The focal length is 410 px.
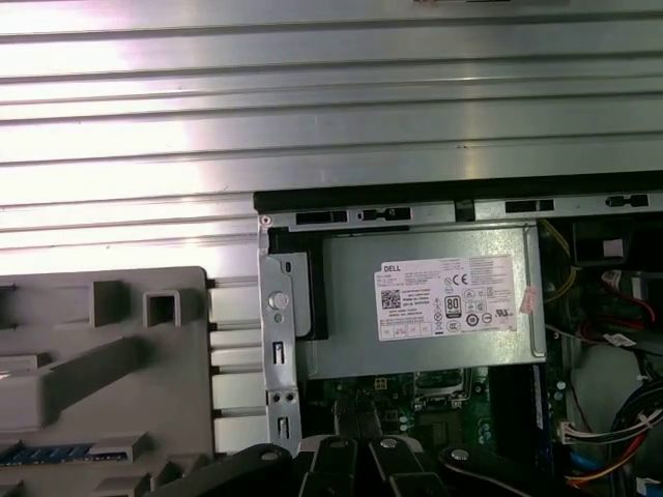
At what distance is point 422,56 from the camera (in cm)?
39.2

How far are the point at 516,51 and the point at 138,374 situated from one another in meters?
0.469

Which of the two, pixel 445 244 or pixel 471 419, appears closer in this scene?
pixel 445 244

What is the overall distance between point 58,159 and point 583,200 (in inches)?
16.76

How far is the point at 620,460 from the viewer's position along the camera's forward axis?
316 millimetres

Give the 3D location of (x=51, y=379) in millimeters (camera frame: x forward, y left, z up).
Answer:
(238, 165, -74)

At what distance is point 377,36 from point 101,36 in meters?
0.262

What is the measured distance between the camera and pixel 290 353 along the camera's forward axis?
208 millimetres

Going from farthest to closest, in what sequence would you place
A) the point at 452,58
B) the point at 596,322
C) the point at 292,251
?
the point at 452,58, the point at 596,322, the point at 292,251

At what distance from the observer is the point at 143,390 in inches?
14.40

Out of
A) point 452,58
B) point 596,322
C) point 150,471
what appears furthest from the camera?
point 452,58

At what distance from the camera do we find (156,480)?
329 millimetres

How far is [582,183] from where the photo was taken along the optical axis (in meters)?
0.219

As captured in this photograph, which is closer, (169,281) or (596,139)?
(169,281)

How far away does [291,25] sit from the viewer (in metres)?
0.389

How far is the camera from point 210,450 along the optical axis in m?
0.367

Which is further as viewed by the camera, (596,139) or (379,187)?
(596,139)

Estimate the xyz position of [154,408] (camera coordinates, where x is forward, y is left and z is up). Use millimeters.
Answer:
(366, 159, -140)

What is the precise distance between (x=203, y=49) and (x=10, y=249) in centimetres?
25.8

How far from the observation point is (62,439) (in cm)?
36.2

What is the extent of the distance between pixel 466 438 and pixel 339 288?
233 mm

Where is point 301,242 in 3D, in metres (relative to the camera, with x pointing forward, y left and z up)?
(0.214, 0.016, 0.006)

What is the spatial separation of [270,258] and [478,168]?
26.2 centimetres
